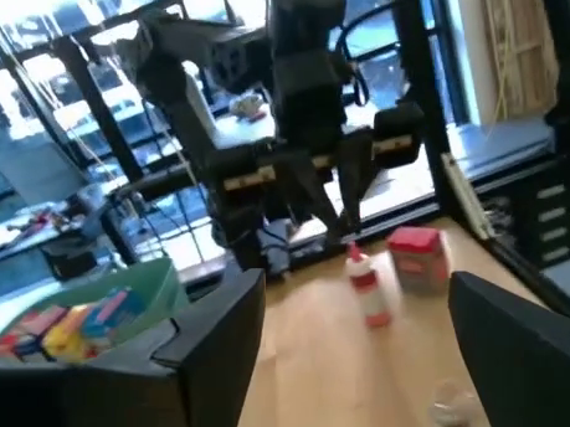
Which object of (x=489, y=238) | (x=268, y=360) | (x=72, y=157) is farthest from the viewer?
(x=72, y=157)

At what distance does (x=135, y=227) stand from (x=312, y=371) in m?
2.077

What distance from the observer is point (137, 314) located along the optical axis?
0.588m

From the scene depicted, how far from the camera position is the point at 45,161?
2955 mm

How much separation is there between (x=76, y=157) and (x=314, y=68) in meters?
3.185

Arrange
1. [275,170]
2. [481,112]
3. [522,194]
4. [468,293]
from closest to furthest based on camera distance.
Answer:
[468,293] → [275,170] → [522,194] → [481,112]

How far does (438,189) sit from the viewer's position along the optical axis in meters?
0.667

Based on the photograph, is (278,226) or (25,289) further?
(25,289)

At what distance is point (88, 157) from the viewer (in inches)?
122.52

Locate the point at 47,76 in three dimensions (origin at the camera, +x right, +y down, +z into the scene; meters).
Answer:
(-1.598, -0.930, 2.856)

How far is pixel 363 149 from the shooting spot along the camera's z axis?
332 millimetres

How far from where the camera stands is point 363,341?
500 mm

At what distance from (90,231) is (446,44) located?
3178 millimetres

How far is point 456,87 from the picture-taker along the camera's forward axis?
137.55 inches

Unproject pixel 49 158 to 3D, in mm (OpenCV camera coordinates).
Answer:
(-1653, -389, 2968)

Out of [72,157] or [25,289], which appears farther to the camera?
[25,289]

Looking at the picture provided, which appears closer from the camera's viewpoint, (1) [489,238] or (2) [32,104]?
(1) [489,238]

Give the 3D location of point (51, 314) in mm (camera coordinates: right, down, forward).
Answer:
(-330, 144, 596)

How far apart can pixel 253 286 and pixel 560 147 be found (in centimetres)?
77.1

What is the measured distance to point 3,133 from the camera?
298.2 cm

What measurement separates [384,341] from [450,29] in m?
3.566

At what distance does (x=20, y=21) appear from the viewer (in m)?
2.690

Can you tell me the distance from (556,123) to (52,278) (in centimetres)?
378.9
